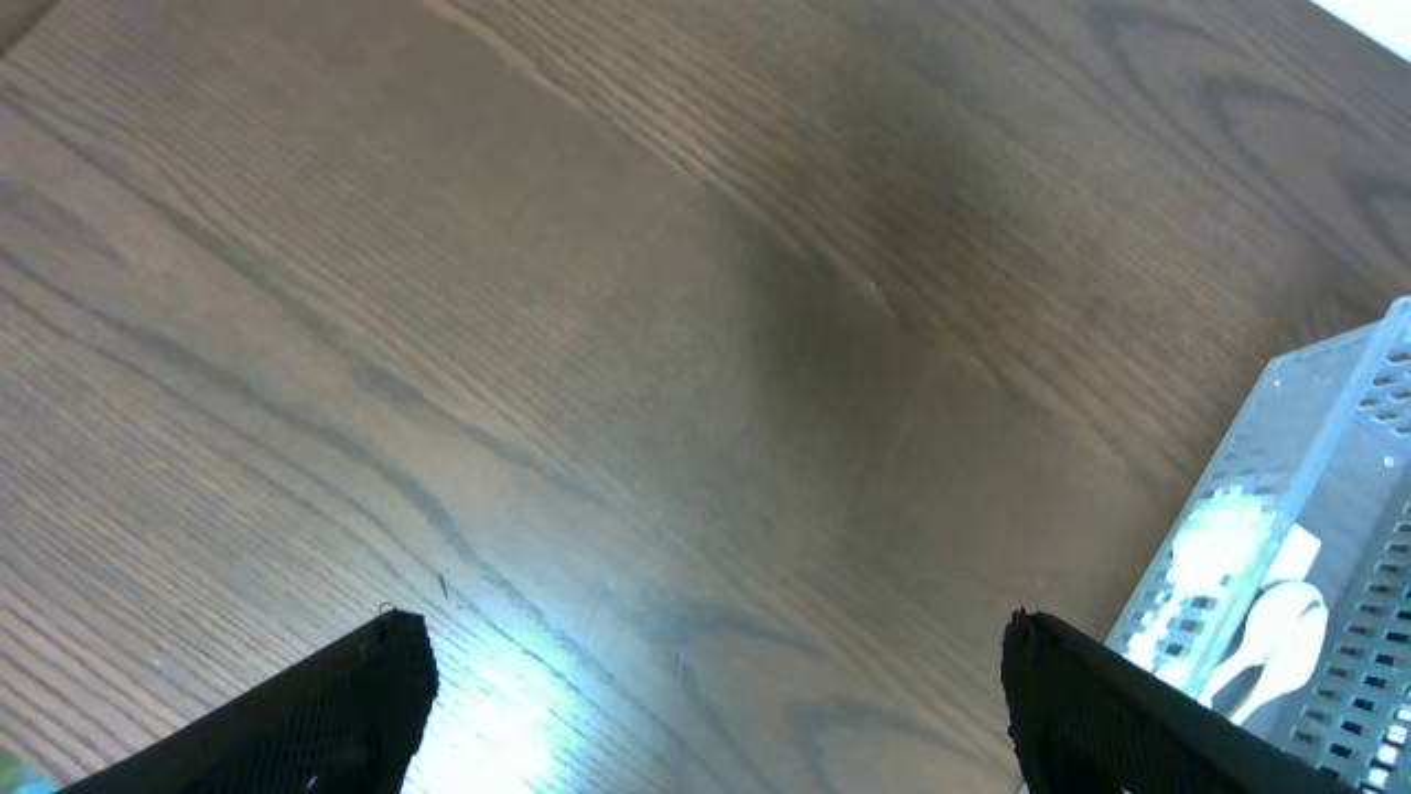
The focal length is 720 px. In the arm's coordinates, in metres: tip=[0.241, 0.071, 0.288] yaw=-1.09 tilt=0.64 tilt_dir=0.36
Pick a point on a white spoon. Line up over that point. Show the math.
White spoon: pixel (1290, 664)
Where the gripper would land: (662, 555)
Gap right in the picture ≈ 0.340 m
Gap up in the picture ≈ -0.058 m
Picture right, in the arm's axes = (cos(yaw), sin(yaw)) = (cos(-1.09), sin(-1.09)) = (0.462, -0.887)
Picture up, in the arm's axes = (-sin(yaw), cos(yaw)) = (0.887, 0.462)
Move = gap right × picture right + gap up × picture up = 0.340 × (0.462, -0.887) + (-0.058) × (0.887, 0.462) = (0.106, -0.328) m
Target = tip + move = (0.241, 0.071) + (0.106, -0.328) = (0.347, -0.257) m
Length of the move = √(0.106² + (-0.328)²) = 0.345 m
Already lined up (within 0.02 m)? 0.345 ≥ 0.02, so no
